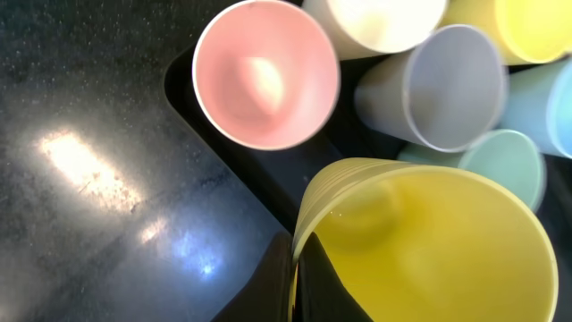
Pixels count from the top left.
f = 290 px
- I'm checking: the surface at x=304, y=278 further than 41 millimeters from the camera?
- yep
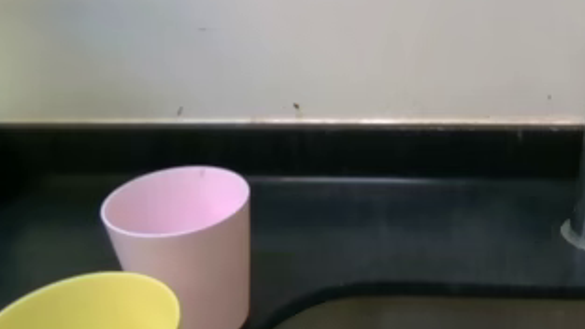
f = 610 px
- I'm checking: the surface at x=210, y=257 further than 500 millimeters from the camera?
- nope
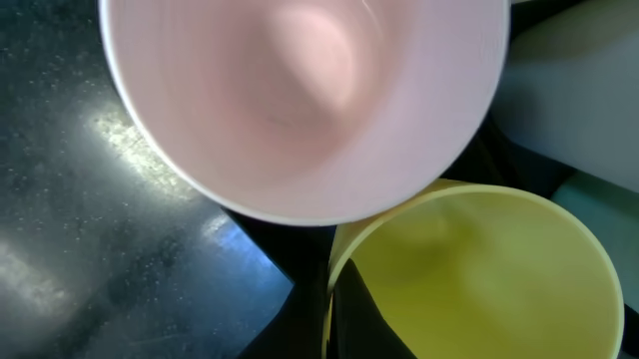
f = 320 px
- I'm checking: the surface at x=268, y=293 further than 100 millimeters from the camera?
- yep
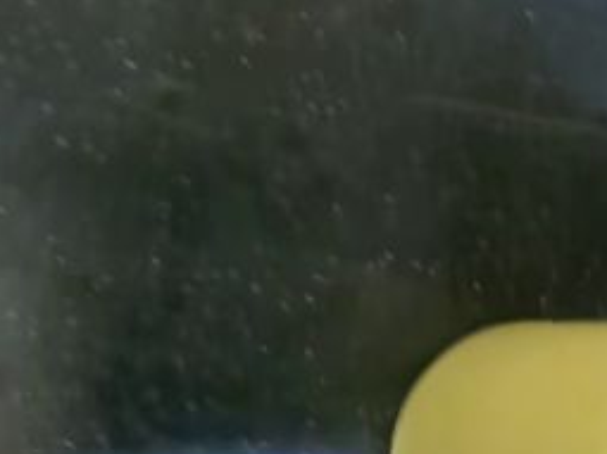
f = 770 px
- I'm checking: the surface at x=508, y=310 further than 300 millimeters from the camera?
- nope
